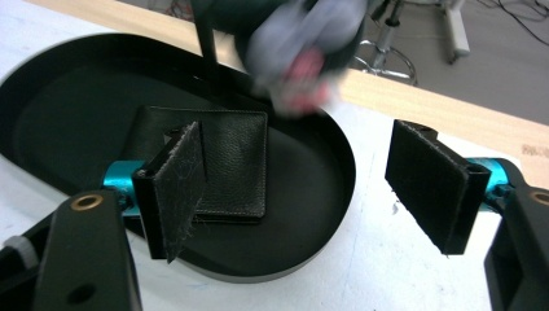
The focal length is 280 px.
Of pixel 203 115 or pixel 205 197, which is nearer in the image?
pixel 205 197

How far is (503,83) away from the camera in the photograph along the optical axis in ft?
4.203

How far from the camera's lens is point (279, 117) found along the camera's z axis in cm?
25.1

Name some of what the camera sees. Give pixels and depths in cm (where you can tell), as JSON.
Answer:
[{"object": "toy", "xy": [301, 52]}, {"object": "dark leather wallet", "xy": [233, 156], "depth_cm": 22.5}]

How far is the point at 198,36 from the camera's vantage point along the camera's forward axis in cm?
21.4

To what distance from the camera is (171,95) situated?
265mm

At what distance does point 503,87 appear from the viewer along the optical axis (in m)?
1.267

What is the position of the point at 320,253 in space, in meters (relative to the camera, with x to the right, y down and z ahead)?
(0.032, 0.068, 0.195)

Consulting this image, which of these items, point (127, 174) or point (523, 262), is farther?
point (127, 174)

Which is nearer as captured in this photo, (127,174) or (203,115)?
(127,174)

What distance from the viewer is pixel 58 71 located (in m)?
0.265

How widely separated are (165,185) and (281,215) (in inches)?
5.46

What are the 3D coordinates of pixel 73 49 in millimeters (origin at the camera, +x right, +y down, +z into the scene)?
(-189, -99, 263)

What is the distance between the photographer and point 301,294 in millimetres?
180

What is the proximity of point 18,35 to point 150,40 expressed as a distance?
0.171m

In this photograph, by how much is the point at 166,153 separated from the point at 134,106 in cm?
20.3

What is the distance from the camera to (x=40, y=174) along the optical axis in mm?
212

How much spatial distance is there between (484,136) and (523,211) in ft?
0.886
